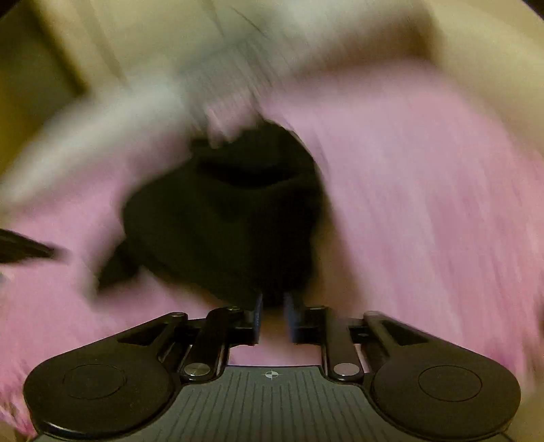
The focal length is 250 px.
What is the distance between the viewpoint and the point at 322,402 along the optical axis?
0.154ft

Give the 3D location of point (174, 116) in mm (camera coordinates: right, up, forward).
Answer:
(-265, 329, 606)

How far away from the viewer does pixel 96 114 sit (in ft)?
2.590

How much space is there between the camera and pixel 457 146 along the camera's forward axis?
1.318 ft

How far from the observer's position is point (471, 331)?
9.24 inches

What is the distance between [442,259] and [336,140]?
313 millimetres

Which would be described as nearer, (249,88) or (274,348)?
(274,348)

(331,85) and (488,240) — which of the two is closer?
(488,240)

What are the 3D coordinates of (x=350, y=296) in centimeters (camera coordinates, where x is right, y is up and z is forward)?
(10.2, -7.8, 31.1)

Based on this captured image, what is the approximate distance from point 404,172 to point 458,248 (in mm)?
171

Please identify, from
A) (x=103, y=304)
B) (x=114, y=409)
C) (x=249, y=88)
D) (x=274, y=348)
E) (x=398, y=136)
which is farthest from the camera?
(x=249, y=88)

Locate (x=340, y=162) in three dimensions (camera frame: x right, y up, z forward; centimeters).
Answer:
(12.9, 13.8, 44.9)

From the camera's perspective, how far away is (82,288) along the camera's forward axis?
1.372ft

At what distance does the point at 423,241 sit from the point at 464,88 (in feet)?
1.893

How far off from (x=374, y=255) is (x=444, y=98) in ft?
1.797

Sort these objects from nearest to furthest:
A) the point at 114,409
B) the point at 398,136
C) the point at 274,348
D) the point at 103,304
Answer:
the point at 114,409 < the point at 274,348 < the point at 103,304 < the point at 398,136

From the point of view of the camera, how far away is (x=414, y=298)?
0.284m

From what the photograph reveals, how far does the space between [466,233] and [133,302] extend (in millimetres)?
551

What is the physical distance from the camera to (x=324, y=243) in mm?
362

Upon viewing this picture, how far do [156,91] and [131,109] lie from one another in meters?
0.105

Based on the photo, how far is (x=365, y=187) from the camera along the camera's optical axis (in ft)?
1.324

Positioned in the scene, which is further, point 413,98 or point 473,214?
point 413,98

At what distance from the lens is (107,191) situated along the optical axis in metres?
0.579
